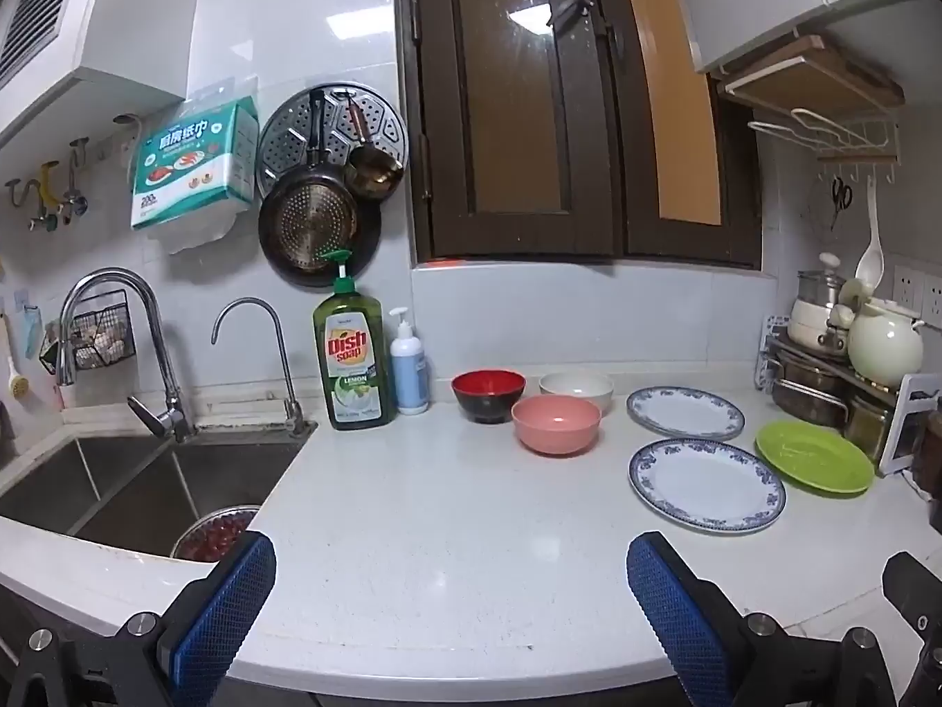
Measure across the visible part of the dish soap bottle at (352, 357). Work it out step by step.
True size ≈ 29.1 cm
Edges: (339, 250), (361, 428)
Size in the image = √((361 - 339)² + (428 - 250)²) = 179 px
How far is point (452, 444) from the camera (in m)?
0.631
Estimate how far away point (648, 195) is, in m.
0.687
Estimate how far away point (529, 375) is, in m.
0.771
